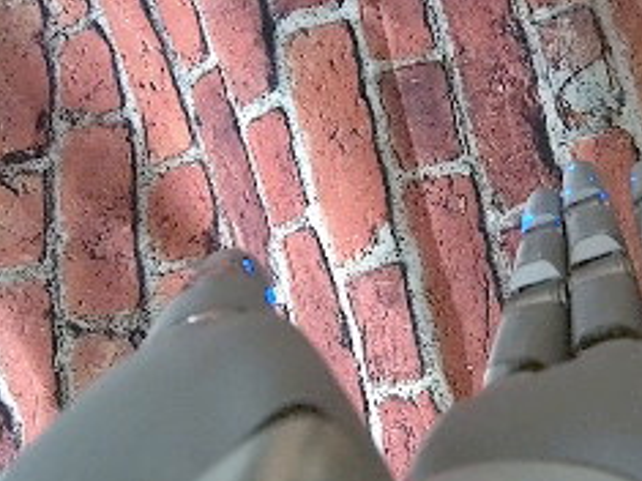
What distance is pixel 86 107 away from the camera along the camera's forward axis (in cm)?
67.8

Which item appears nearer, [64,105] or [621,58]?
[621,58]

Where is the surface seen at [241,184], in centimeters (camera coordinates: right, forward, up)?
(-6.3, 58.1, 4.7)

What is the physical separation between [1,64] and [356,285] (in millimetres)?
433

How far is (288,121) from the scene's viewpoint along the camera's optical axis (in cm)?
51.9

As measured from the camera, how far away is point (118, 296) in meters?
0.608

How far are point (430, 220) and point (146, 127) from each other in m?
0.317

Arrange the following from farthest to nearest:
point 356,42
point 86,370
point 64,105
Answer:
point 64,105 → point 86,370 → point 356,42

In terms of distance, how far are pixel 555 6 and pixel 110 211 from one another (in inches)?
16.93

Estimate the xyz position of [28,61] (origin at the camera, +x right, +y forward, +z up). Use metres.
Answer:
(-0.270, 0.703, 0.165)

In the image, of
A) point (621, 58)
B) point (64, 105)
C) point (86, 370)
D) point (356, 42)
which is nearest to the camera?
point (621, 58)

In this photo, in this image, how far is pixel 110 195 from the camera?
0.637 metres

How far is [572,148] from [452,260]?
12.6cm

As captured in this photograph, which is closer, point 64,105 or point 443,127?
point 443,127

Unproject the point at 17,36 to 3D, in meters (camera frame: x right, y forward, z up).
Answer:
(-0.285, 0.715, 0.190)

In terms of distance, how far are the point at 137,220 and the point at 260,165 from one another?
143mm

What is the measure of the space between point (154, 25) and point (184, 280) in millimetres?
219

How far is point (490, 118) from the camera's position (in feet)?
1.539

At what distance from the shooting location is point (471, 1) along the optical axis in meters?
0.486

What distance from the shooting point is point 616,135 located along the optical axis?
1.426ft

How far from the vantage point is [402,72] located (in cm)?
49.7

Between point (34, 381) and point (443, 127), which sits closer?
point (443, 127)

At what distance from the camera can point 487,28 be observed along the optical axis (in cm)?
47.9
